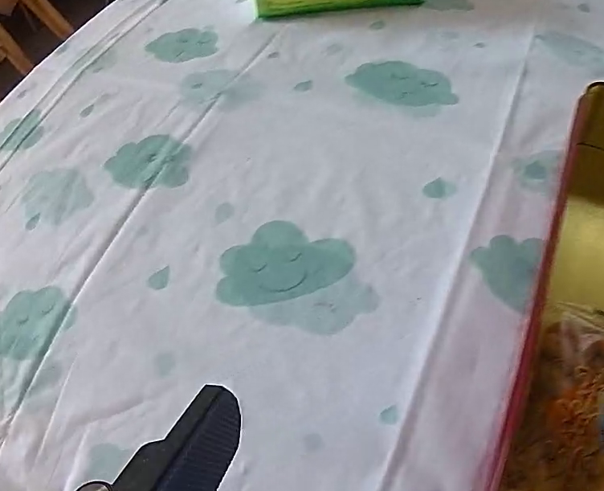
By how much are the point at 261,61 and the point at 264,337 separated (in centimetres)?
20.6

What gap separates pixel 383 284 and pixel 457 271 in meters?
0.035

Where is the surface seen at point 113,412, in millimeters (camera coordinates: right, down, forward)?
(-91, 75, 209)

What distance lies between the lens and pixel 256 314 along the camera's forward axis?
0.225 metres

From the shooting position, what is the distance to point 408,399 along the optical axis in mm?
191

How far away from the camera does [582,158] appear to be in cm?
24.2

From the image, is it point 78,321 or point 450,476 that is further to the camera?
point 78,321

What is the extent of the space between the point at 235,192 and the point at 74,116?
6.84 inches

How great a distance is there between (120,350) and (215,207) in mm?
90

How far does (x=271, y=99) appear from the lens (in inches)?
12.13

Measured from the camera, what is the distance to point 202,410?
0.333 feet

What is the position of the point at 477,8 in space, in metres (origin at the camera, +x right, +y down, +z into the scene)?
(0.130, -0.191, 0.342)

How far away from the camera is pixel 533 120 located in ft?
0.868

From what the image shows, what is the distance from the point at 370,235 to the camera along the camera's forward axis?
0.782ft

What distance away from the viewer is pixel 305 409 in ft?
0.645

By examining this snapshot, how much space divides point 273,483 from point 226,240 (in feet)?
0.398

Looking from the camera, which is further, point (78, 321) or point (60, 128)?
point (60, 128)

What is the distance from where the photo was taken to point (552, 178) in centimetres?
23.9

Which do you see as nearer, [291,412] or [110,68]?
[291,412]

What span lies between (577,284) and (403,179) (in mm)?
105

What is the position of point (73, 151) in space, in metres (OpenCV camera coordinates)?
(-0.164, -0.064, 0.318)

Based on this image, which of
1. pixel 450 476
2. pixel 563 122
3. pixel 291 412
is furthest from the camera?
pixel 563 122

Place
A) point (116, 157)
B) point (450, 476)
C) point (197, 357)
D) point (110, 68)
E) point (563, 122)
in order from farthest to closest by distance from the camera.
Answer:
1. point (110, 68)
2. point (116, 157)
3. point (563, 122)
4. point (197, 357)
5. point (450, 476)
